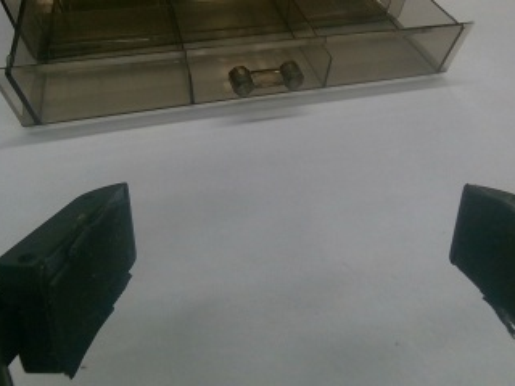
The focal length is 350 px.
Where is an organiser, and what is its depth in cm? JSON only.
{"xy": [135, 68], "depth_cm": 15.4}
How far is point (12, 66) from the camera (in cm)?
13.9
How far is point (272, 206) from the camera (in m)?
0.149
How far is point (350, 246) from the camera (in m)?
0.139
